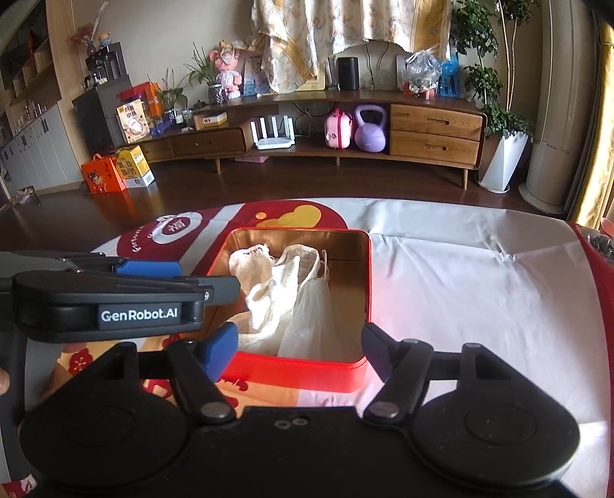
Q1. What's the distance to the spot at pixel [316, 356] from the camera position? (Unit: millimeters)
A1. I'd estimate 256 millimeters.

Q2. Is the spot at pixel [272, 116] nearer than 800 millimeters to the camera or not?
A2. No.

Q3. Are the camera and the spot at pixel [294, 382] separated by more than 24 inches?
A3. No.

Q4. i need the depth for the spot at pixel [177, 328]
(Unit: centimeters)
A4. Depth: 12.1 centimeters.

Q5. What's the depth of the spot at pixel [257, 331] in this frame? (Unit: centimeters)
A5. Around 26.6 centimeters.

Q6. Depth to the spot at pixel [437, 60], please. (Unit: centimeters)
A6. Close to 108.4 centimeters.

